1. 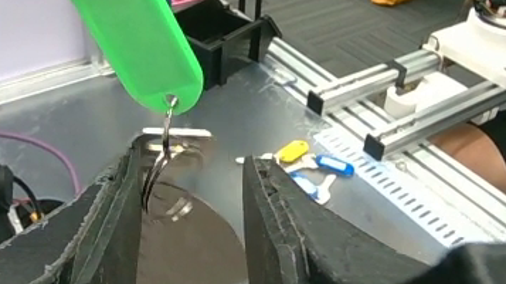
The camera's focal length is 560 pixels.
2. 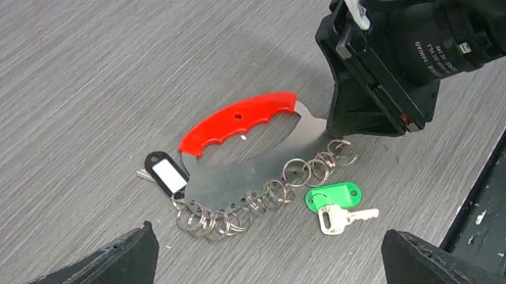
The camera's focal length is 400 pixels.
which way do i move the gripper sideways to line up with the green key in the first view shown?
Left
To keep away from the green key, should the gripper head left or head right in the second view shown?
Left
